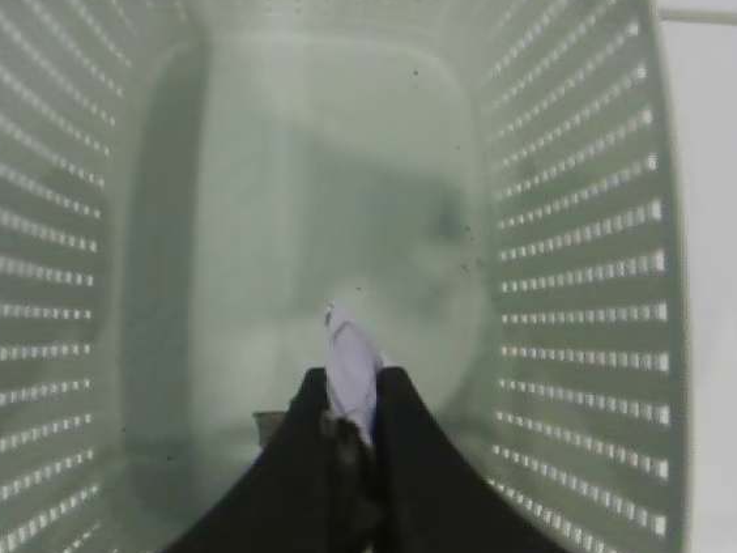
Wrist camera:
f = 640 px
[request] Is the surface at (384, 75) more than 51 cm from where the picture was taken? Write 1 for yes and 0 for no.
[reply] 0
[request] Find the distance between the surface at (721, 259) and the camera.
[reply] 23.5 cm.
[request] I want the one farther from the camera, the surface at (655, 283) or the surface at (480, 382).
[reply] The surface at (480, 382).
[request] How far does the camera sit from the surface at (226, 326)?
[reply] 21.3 cm.
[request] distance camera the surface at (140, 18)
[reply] 20.6 cm.
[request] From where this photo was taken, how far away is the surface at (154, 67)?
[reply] 22.0 cm.
